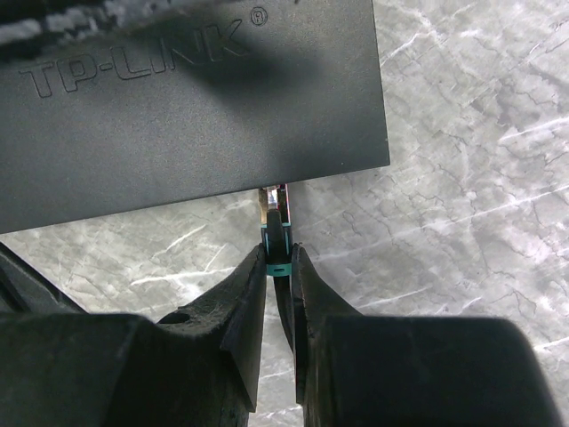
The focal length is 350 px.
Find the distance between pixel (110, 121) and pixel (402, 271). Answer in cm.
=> 13.3 centimetres.
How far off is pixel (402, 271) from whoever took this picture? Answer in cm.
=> 16.1 centimetres.
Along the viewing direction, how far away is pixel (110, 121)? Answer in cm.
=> 11.7 centimetres.
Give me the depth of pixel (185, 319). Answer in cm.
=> 7.4 centimetres.
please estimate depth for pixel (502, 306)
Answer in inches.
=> 6.5 inches.
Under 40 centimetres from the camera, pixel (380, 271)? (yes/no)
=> Yes.
